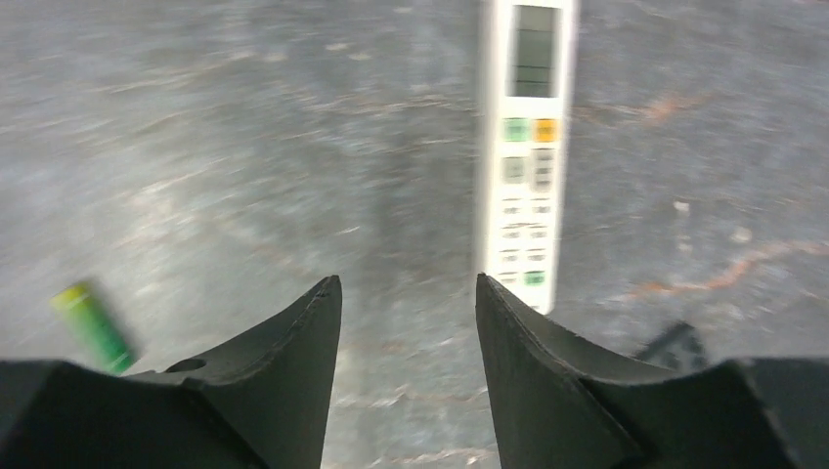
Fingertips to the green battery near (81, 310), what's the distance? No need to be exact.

about 14 centimetres

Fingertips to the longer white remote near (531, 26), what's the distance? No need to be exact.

about 12 centimetres

